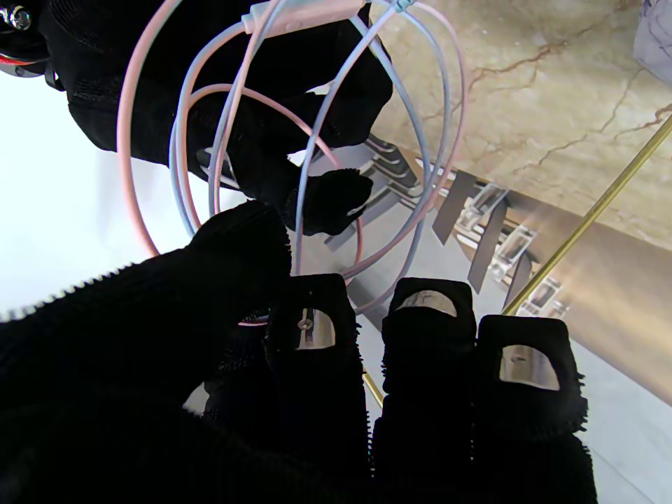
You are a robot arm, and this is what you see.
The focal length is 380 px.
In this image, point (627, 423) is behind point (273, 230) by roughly 30 centimeters.
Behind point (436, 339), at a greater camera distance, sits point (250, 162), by 8 centimeters.
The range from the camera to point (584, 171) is 39 centimeters.
